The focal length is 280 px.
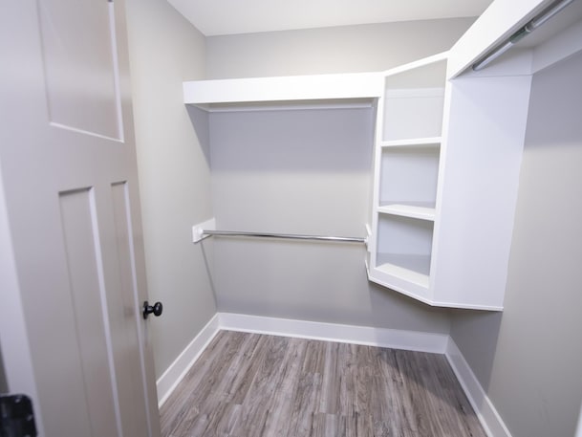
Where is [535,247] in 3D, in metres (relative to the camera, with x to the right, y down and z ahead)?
(1.03, 0.12, 1.17)

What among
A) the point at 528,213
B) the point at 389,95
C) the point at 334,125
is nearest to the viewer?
the point at 528,213

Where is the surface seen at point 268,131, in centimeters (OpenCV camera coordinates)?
(-17, -66, 209)

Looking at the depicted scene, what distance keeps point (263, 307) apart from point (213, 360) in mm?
537

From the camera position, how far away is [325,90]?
5.44 feet

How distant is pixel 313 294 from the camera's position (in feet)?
7.32

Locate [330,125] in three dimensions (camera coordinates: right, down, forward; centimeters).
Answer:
(29, -67, 201)

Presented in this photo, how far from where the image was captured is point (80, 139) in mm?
689

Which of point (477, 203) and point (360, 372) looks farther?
point (360, 372)

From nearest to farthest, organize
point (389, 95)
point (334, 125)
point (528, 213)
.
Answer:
point (528, 213) < point (389, 95) < point (334, 125)

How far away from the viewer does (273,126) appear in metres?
2.08

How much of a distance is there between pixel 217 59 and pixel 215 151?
0.66 meters

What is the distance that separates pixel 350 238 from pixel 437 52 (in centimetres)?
134

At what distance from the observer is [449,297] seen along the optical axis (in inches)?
57.2

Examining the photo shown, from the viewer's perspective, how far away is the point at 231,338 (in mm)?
2281

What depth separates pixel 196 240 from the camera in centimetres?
198

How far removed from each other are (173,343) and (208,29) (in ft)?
6.98

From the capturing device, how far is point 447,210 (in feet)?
4.53

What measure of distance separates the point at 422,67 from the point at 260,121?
3.67ft

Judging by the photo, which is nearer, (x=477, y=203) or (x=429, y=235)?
(x=477, y=203)

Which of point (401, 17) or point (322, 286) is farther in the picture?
point (322, 286)

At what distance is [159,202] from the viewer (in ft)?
5.17

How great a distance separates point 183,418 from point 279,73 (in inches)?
89.2
